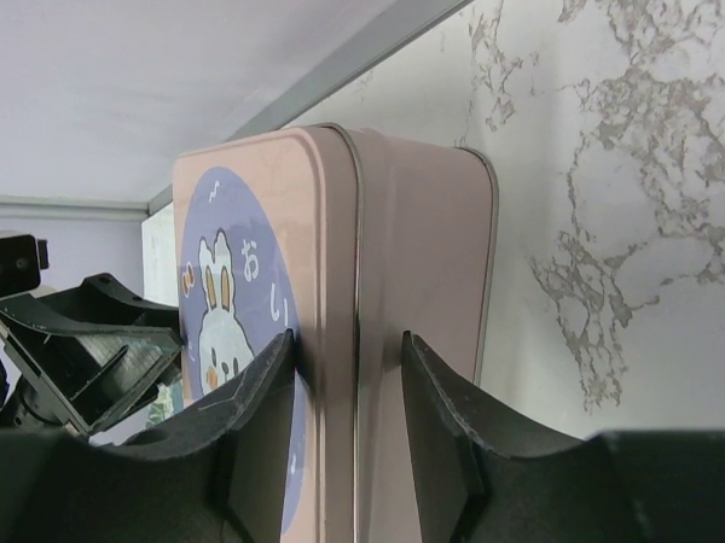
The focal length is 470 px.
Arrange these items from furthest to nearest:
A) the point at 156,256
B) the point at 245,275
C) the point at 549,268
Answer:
the point at 156,256, the point at 245,275, the point at 549,268

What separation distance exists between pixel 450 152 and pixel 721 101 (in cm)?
7.4

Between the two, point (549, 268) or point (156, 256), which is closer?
point (549, 268)

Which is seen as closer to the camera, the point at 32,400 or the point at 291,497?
the point at 291,497

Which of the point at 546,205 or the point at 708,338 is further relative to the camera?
the point at 546,205

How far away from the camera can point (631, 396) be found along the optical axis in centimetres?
12.9

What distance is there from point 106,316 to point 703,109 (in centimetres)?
35.2

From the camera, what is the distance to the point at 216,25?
0.808ft

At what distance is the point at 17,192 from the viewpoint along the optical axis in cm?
66.0

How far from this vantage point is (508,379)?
16.2 cm

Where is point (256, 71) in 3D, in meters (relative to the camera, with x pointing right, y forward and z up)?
(-0.069, 0.308, 0.131)

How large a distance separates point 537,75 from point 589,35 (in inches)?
0.72

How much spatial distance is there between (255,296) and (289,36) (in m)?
0.164

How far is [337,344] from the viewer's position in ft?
0.444

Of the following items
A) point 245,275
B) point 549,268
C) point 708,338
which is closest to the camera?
point 708,338

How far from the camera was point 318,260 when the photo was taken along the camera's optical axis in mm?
131

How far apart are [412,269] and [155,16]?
0.640 feet

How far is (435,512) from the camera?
8.3cm

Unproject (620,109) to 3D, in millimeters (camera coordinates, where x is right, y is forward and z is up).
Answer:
(71, 131, 45)

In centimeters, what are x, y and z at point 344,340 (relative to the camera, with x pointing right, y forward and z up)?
(-0.5, 13.6, -2.0)

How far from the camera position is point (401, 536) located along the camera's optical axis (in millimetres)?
161

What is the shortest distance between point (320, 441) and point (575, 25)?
14.5 centimetres

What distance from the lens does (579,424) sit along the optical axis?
5.56 inches
